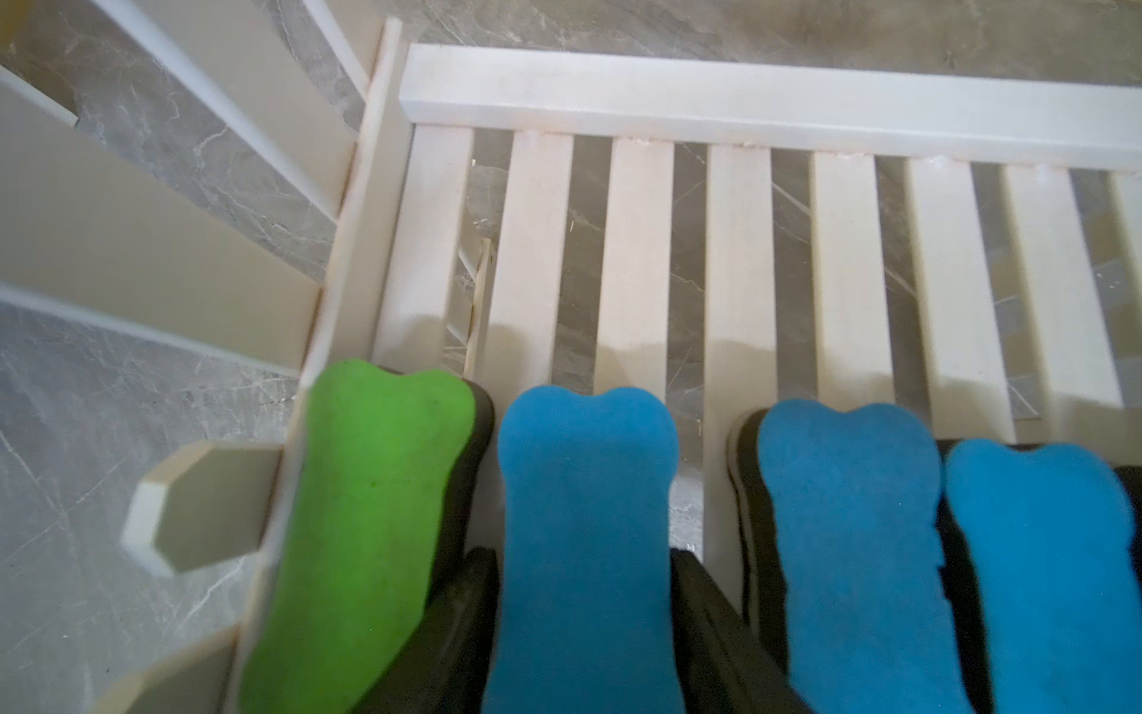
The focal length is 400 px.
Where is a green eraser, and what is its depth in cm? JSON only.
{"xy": [376, 494], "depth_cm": 8.6}
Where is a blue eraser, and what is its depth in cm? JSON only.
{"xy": [586, 469], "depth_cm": 9.1}
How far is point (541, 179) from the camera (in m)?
0.131
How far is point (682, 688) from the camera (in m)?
0.079
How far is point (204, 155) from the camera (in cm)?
28.1
